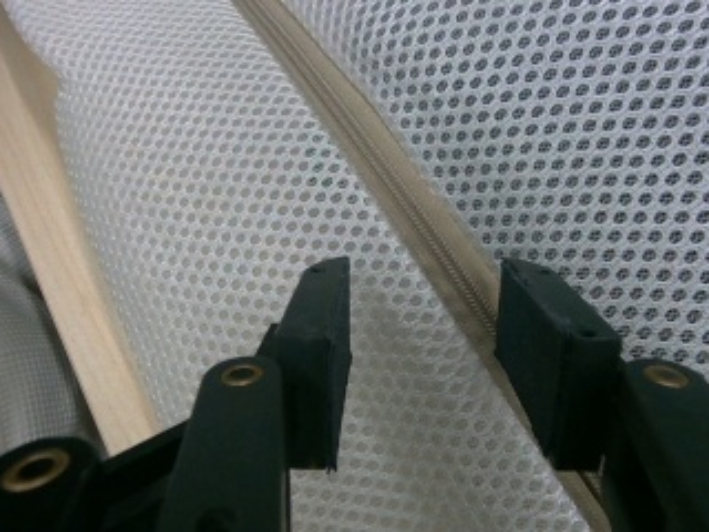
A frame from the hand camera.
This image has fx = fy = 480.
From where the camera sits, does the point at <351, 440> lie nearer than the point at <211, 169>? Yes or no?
Yes.
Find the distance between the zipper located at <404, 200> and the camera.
About 13.8 cm.
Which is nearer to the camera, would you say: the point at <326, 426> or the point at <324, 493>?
The point at <326, 426>.
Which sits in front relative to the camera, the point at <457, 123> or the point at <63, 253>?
The point at <457, 123>.
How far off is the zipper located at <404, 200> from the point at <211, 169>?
About 6.1 cm.
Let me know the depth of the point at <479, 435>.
About 10.6 cm.
